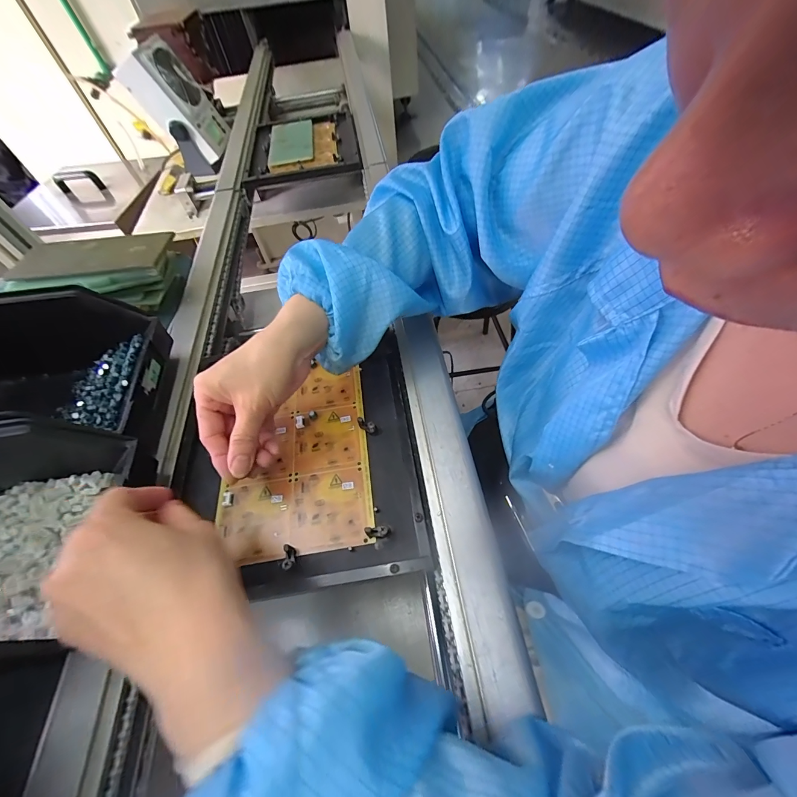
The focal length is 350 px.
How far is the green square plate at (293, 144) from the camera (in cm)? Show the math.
Opposite edges: (291, 122), (291, 164)
Physical size ≈ 9.3 cm
Apparent size = 164 - 122 = 42 px
Depth = focal length × physical size / apparent size = 350 × 9.3 / 42 = 77.5 cm
